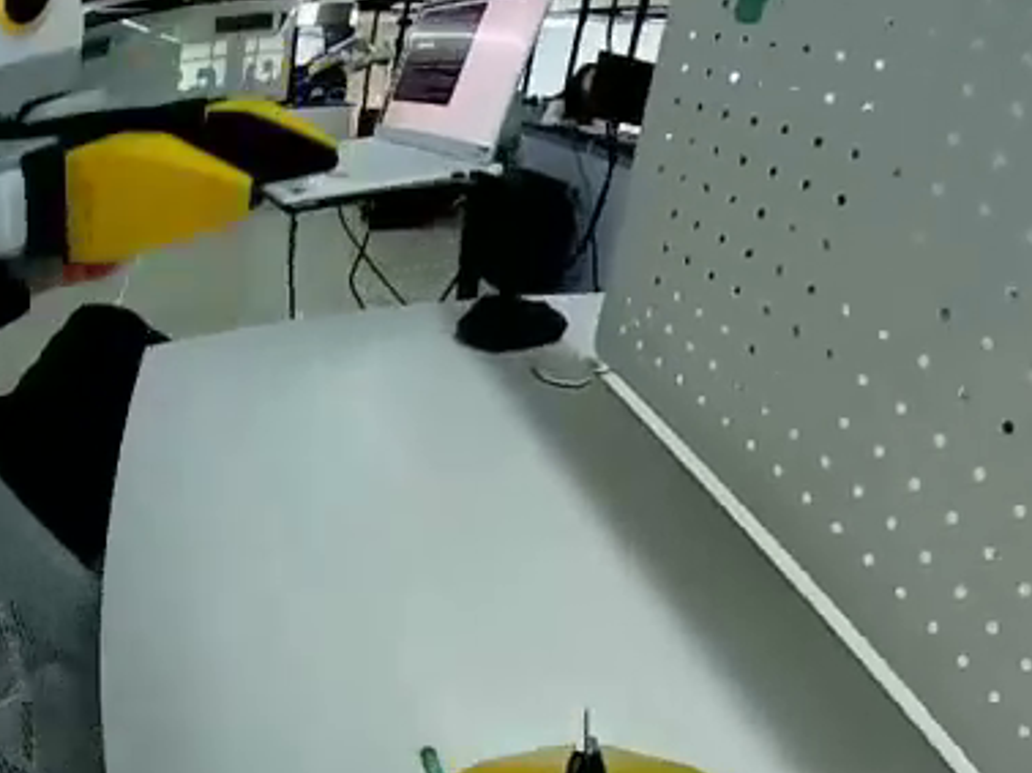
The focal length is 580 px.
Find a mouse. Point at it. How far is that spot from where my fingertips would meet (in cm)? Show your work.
Where the fingertips would meet: at (623, 711), depth ≈ 12.8 cm
Mouse: at (503, 323), depth ≈ 49.5 cm
Ahead = object depth - fingertip depth = 49.5 - 12.8 = 36.7 cm
Right of the fingertips ≈ -7.5 cm
Down from the fingertips ≈ -18.9 cm
Straight-line distance = sqrt(ahead^2 + right^2 + down^2) = sqrt(36.7^2 + (-7.5)^2 + (-18.9)^2) = 42.0 cm
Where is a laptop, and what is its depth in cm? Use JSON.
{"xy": [468, 50], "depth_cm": 58.9}
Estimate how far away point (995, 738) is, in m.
0.207
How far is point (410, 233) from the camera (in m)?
3.258
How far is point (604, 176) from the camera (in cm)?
221.6
